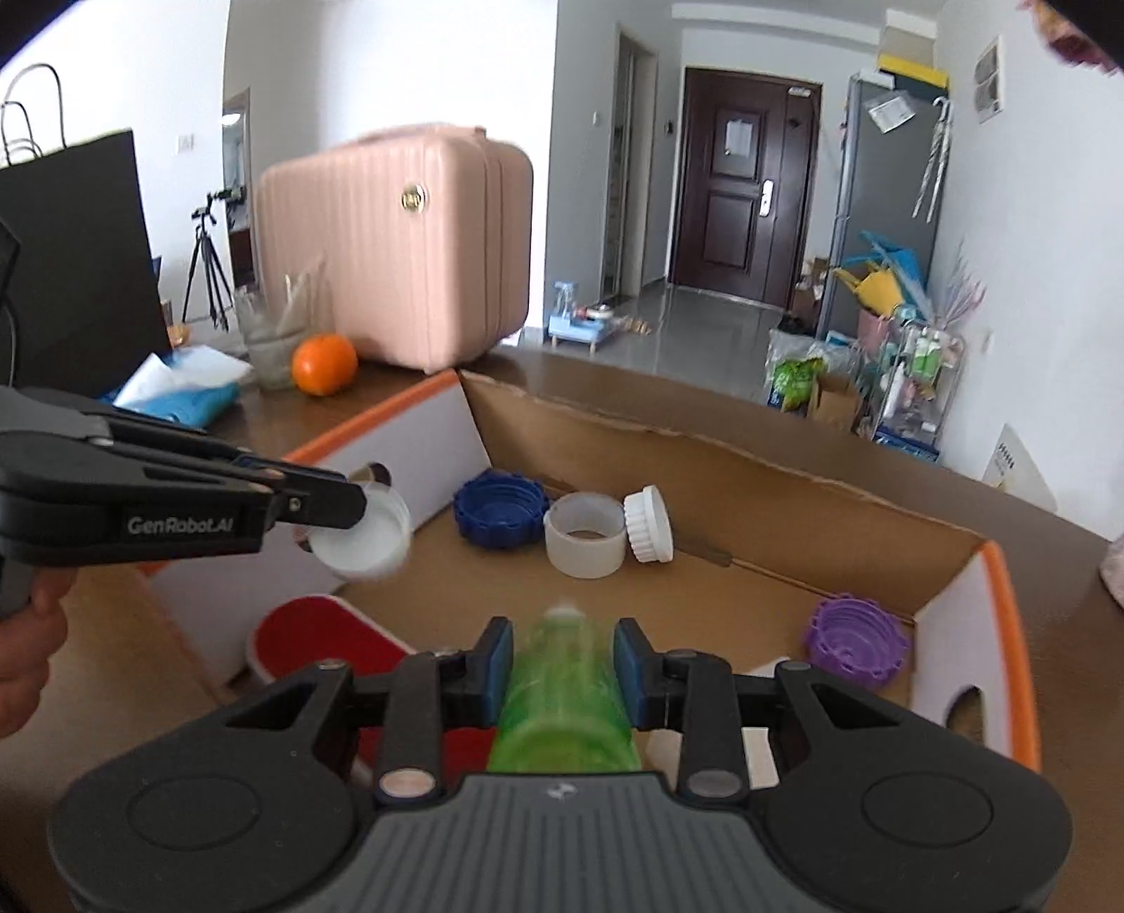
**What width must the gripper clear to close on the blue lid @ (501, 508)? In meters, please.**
~0.051 meters

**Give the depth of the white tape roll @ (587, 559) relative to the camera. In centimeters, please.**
~26.5 centimeters

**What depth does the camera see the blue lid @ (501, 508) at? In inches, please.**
~11.5 inches

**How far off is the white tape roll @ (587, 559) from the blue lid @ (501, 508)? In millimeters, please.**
~60 millimeters

